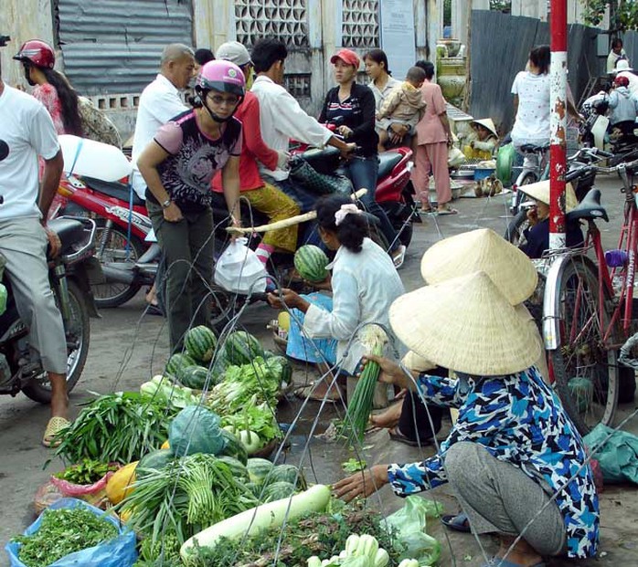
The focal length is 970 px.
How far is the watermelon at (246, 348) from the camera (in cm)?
541.8
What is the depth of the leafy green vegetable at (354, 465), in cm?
462.5
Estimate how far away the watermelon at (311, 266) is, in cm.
566.0
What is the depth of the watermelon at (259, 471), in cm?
399.6
